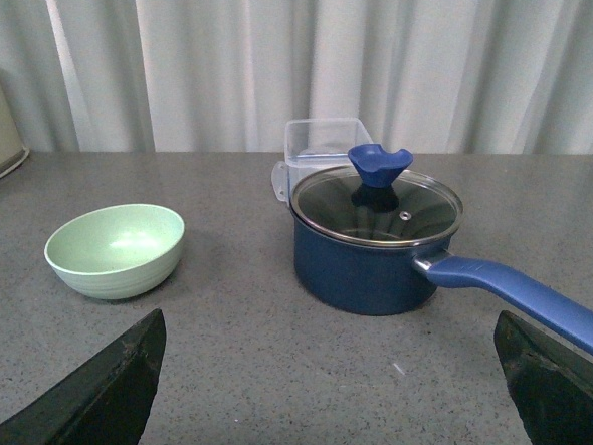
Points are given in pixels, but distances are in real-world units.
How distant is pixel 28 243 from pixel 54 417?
51.4 centimetres

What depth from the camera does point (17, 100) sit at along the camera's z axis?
2.352 ft

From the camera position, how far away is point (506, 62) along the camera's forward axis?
0.718 metres

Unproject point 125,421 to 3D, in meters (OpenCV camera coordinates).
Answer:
(-0.035, 0.040, 0.079)

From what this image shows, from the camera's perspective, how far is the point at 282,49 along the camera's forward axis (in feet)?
2.228

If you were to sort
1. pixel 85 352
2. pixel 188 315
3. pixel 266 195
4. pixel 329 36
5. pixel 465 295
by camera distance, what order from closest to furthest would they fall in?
pixel 85 352 < pixel 188 315 < pixel 465 295 < pixel 266 195 < pixel 329 36

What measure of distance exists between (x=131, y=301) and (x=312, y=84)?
49.8cm

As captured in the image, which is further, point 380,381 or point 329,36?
point 329,36

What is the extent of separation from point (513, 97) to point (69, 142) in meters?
0.846

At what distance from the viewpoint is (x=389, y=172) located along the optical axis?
0.360m

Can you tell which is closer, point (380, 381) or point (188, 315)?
point (380, 381)

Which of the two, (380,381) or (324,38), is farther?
(324,38)

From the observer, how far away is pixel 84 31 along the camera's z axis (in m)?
0.657

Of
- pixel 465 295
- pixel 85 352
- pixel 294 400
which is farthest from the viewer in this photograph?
pixel 465 295

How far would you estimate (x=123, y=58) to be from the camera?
27.95 inches

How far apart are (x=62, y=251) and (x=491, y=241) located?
491 mm

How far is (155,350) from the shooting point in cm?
9.2

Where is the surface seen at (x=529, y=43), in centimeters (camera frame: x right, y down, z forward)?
(39.5, -30.4, 68.7)

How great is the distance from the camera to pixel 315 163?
2.323ft

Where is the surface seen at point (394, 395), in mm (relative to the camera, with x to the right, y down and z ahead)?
(75, 133, 305)

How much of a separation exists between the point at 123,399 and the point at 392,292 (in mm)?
309

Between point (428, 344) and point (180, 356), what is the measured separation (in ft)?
0.707

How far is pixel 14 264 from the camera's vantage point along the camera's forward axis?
44.8 cm
